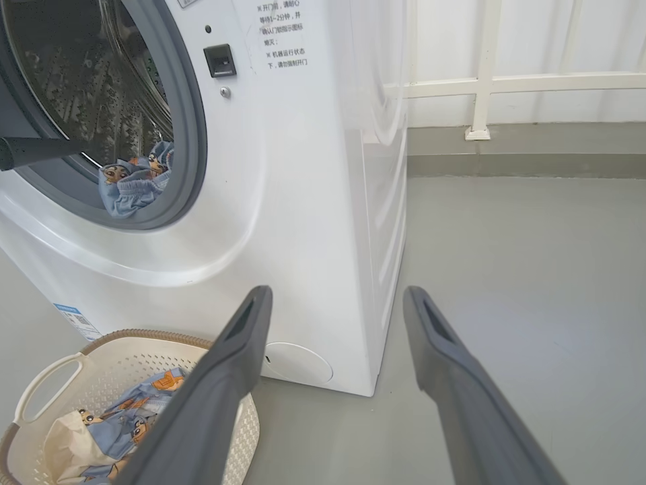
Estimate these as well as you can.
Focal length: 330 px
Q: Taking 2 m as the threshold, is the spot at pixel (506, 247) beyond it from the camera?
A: No
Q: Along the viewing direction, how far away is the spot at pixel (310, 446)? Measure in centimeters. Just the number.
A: 45.0
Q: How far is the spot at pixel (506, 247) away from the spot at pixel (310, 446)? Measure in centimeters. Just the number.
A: 55.7
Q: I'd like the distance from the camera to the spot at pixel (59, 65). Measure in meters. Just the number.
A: 0.484
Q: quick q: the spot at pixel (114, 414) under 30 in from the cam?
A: Yes
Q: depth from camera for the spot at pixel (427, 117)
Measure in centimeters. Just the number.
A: 109.4
